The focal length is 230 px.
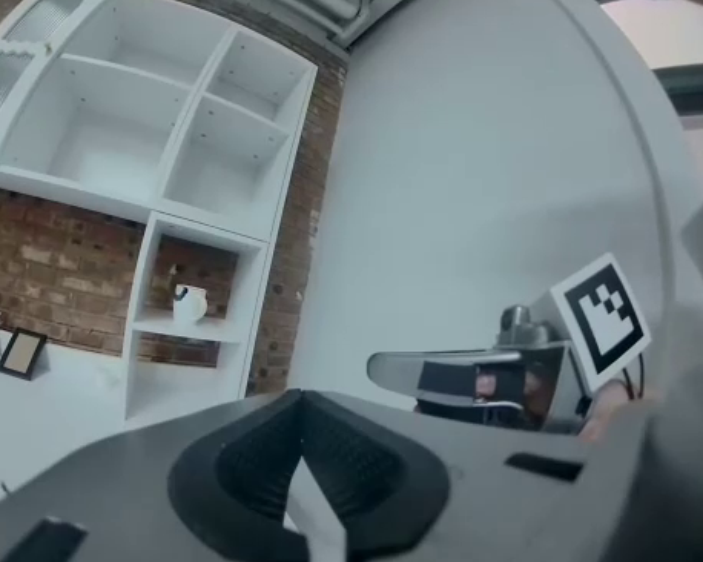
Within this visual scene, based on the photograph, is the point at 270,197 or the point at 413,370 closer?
the point at 413,370

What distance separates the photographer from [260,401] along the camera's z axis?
8.8 cm

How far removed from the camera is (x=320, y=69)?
1.010 m

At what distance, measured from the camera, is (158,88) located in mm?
346

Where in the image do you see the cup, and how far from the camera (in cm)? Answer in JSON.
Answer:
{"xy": [188, 304], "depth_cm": 46.6}

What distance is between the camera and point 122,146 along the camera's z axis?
42.7 centimetres

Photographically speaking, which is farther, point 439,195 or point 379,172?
point 379,172

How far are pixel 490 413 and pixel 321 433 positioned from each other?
16.1cm

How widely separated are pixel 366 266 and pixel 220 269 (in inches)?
20.51

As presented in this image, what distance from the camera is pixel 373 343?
0.721 metres

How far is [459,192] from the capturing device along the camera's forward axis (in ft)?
2.037

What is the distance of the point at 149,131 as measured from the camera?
477 mm

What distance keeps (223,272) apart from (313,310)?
39.2 cm

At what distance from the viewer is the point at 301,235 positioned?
0.973 m

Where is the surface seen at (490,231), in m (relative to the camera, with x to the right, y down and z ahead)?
(0.349, -0.120, 0.552)

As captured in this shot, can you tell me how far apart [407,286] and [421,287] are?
0.144 ft

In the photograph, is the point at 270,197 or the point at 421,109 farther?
the point at 421,109

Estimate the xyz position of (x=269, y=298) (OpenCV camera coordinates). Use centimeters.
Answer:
(-32.8, 7.3, 88.8)
